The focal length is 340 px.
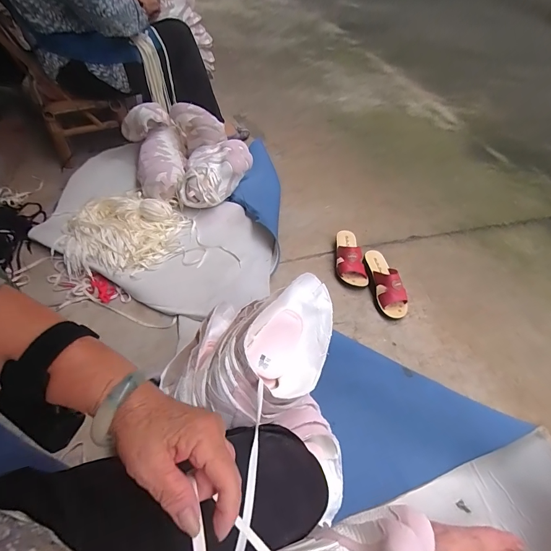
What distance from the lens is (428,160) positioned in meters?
1.519

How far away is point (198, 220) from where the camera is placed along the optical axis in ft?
3.760

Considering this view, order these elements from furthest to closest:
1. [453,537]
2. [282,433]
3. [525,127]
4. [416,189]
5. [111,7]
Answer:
[525,127] > [416,189] > [111,7] > [453,537] > [282,433]

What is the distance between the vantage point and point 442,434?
2.317ft

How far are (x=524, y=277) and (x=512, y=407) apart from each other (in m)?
0.486

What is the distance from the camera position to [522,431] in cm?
67.5

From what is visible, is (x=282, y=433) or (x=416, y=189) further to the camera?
(x=416, y=189)

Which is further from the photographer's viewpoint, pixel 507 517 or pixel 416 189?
pixel 416 189

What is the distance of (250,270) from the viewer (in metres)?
0.987

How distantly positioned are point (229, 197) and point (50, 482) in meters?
0.958

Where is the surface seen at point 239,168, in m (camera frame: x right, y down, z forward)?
(-0.116, -0.342, 1.103)

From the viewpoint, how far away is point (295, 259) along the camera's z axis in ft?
3.538

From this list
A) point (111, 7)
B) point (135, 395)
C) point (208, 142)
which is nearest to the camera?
point (135, 395)

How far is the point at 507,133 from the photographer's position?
1721 millimetres

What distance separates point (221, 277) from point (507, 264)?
3.071ft

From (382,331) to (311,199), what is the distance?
57.3 centimetres

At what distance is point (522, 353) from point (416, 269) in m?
0.353

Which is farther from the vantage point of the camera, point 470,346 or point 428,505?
point 470,346

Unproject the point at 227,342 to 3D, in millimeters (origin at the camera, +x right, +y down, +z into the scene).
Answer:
(-75, 105, 541)

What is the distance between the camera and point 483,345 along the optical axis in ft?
3.019

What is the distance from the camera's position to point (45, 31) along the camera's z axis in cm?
92.7

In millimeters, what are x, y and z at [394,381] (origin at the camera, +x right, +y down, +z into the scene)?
(263, 235, 760)

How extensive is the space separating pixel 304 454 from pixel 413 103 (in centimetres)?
189.3
